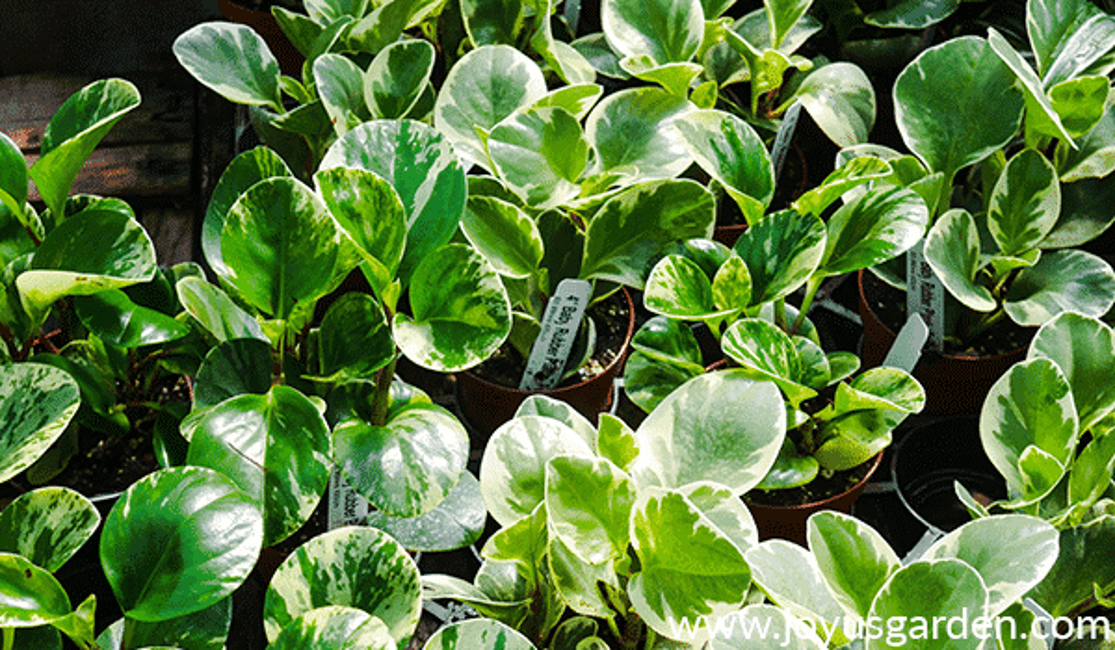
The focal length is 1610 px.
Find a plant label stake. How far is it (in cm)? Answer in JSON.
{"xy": [556, 335], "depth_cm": 94.9}
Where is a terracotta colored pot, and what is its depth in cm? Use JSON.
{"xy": [508, 400], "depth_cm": 97.4}
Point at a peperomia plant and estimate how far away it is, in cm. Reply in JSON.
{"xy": [354, 333], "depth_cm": 87.6}
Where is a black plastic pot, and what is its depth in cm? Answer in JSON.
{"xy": [943, 470], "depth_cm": 103.7}
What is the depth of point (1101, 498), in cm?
89.7
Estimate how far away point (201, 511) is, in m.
0.77
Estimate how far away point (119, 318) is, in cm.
88.3
